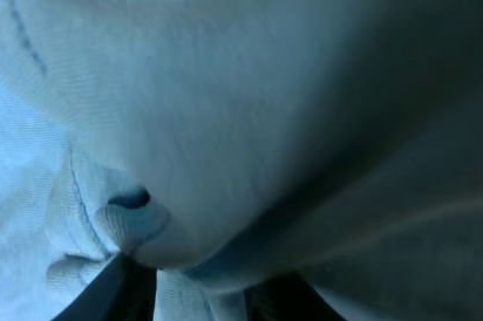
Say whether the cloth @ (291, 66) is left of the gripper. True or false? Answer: False.
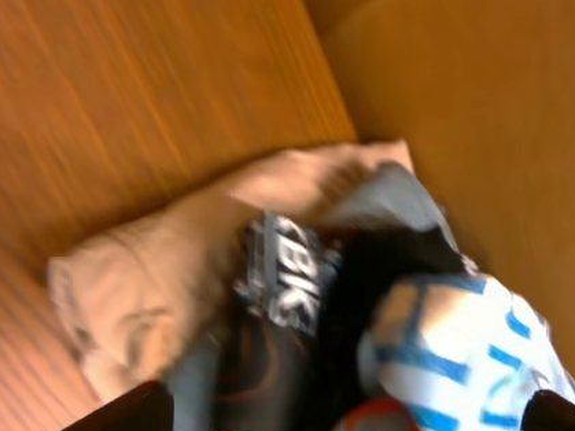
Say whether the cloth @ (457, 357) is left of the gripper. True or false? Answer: False.
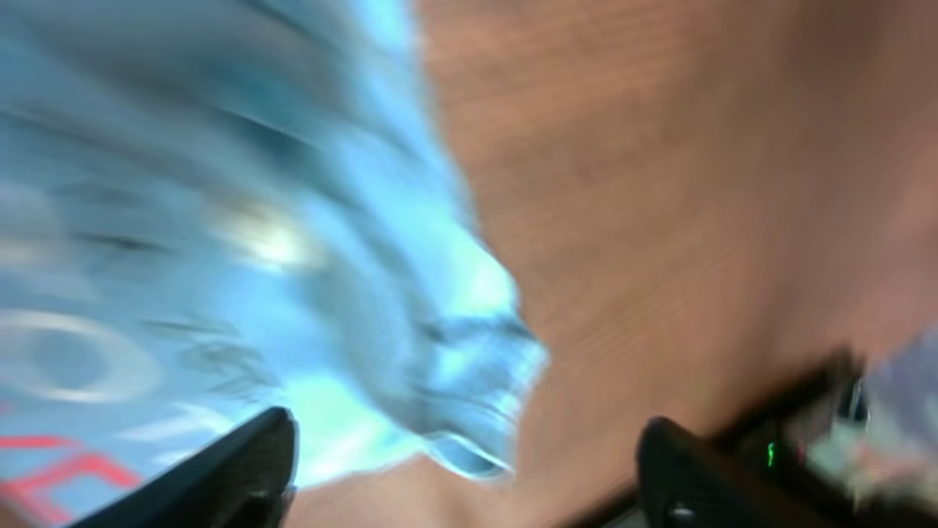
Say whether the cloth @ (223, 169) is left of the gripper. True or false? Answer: True.
